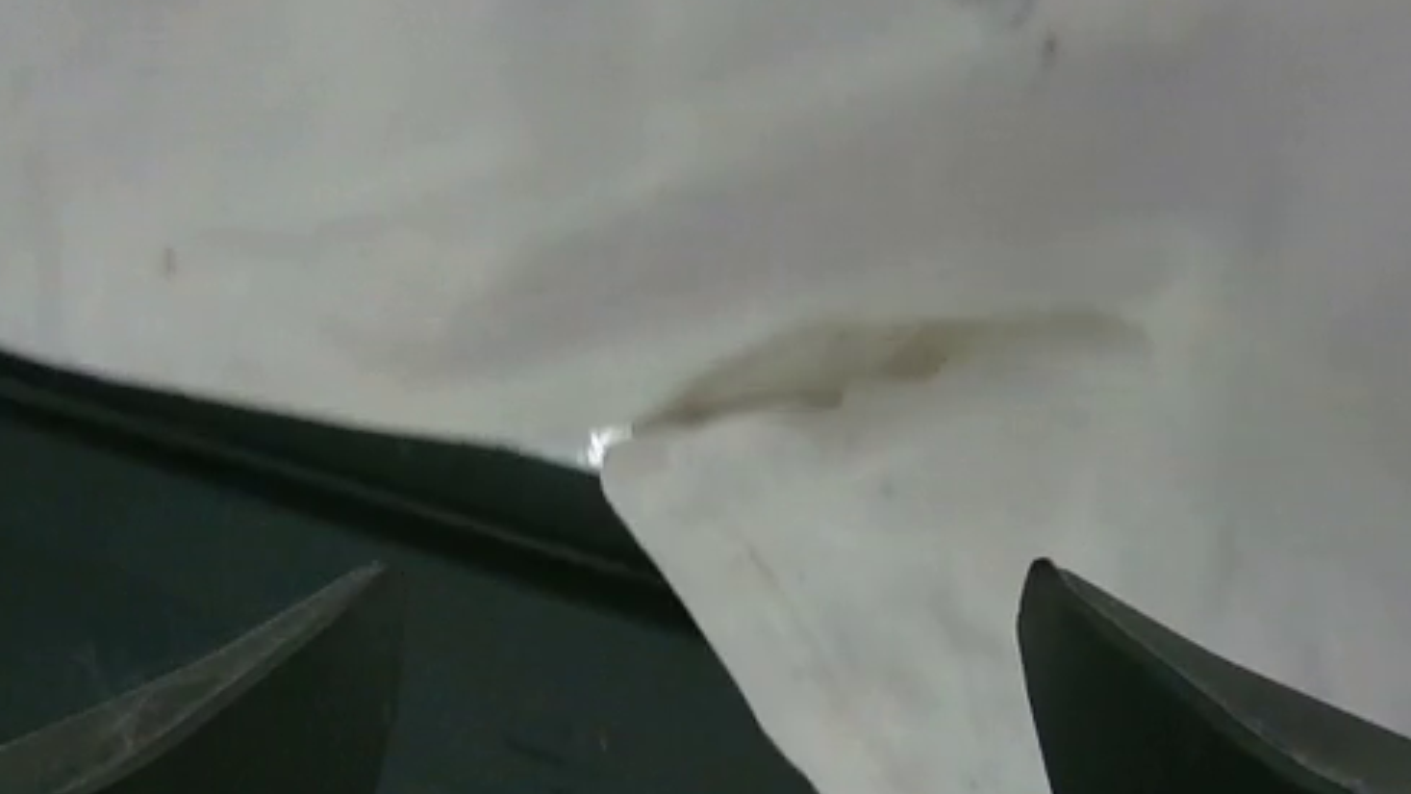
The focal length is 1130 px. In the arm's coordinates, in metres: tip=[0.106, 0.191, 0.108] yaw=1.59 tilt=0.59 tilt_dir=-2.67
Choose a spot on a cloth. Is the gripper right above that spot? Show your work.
Cloth: pixel (1095, 157)
Going straight down, the gripper lands at: (844, 379)
Offset right in the picture ~ 0.046 m
Offset up in the picture ~ 0.047 m
Picture right, in the arm's axes = (cos(yaw), sin(yaw)) = (cos(1.59), sin(1.59)) = (-0.019, 1.000)
Picture up, in the arm's axes = (-sin(yaw), cos(yaw)) = (-1.000, -0.019)
Move = offset right * picture right + offset up * picture up = 0.046 * (-0.019, 1.000) + 0.047 * (-1.000, -0.019) = (-0.048, 0.045) m
Goal = tip + move = (0.106, 0.191) + (-0.048, 0.045) = (0.058, 0.236) m
Length of the move = sqrt((-0.048)**2 + 0.045**2) = 0.066 m
Lined up (within 0.02 m)? 0.066 >= 0.02, so no
